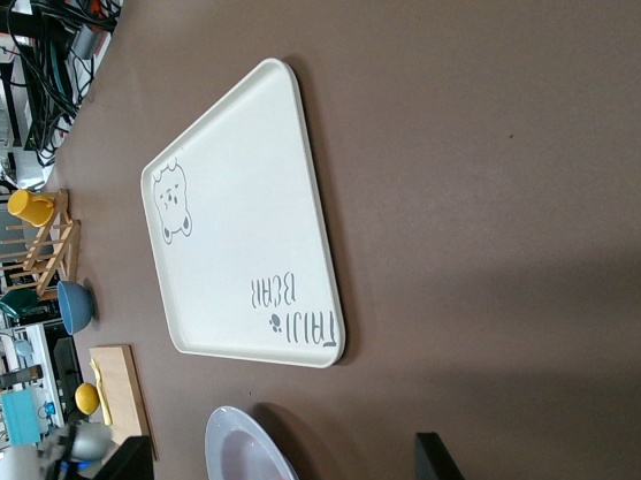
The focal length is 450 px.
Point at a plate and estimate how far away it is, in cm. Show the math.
Location: (234, 207)
Edge pixels: (213, 106), (262, 360)
Apparent span = sqrt((262 - 213)^2 + (360 - 106)^2) = 259 px
Real span: about 26.6 cm
Distance = focal length * real span / apparent span = 450 * 26.6 / 259 = 46.2 cm
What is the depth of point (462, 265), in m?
0.274
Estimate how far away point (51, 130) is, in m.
1.050
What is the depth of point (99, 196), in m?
0.873
